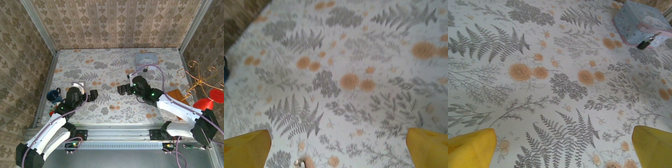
* **the likely key at (303, 163) alignment move from the gripper's centerline:** left by 6.6 cm, down by 17.5 cm
